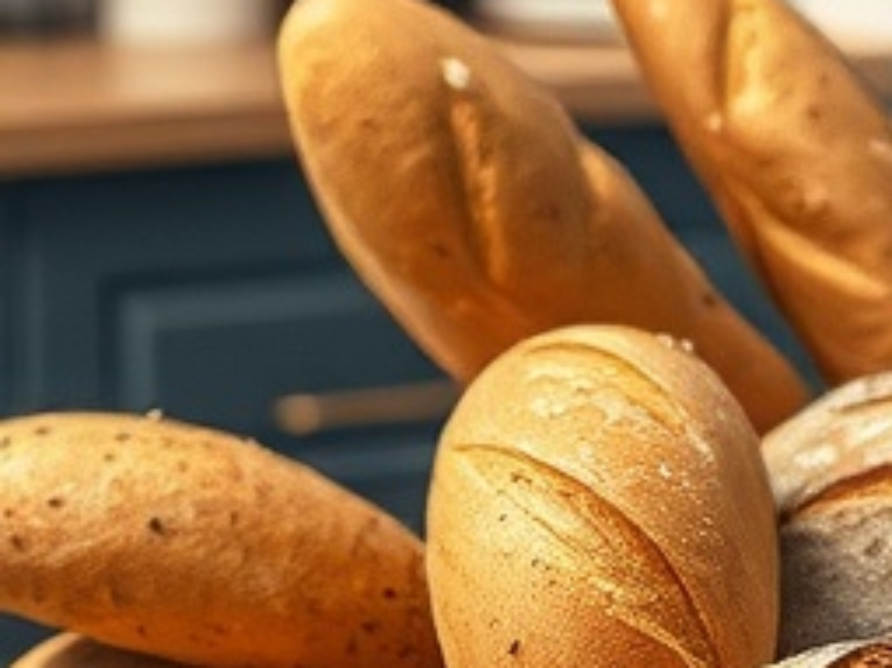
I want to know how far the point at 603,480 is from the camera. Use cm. 194
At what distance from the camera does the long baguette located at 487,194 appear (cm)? 209
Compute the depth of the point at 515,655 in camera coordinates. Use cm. 194
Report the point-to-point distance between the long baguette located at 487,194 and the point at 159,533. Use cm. 15
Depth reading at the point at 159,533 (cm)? 203
